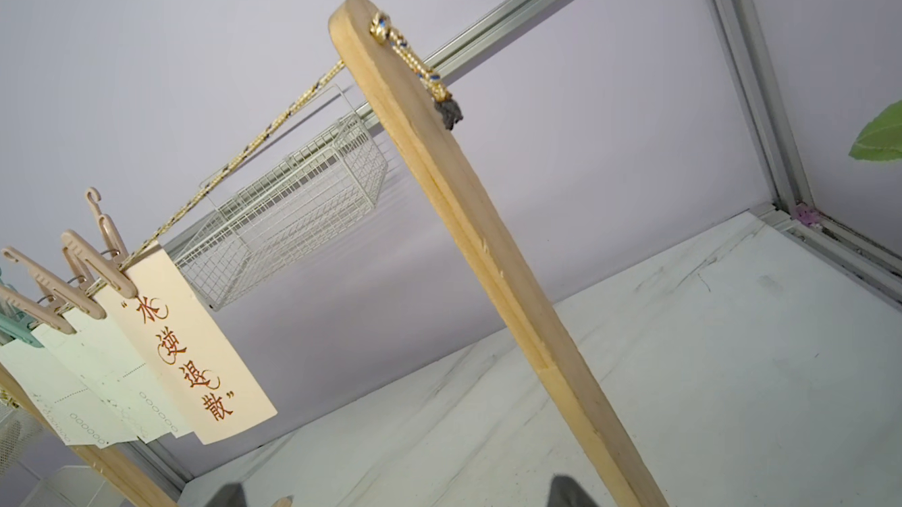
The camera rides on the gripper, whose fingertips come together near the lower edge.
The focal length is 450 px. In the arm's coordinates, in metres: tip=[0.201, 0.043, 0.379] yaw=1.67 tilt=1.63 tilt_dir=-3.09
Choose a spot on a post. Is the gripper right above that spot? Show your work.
Post: at (487, 270)
Spot straight below the gripper: below the image
Error right in the image ≈ 0.031 m
Error up in the image ≈ 0.112 m
Image right, in the arm's axes = (cos(yaw), sin(yaw)) = (cos(1.67), sin(1.67)) = (-0.099, 0.995)
Image up, in the arm's axes = (-sin(yaw), cos(yaw)) = (-0.995, -0.099)
Move = error right × image right + error up × image up = 0.031 × (-0.099, 0.995) + 0.112 × (-0.995, -0.099) = (-0.115, 0.020) m
New position = tip + move = (0.201, 0.043) + (-0.115, 0.020) = (0.086, 0.063) m
Distance to move = √((-0.115)² + 0.020²) = 0.117 m
Lined up (within 0.02 m)? 0.117 ≥ 0.02, so no
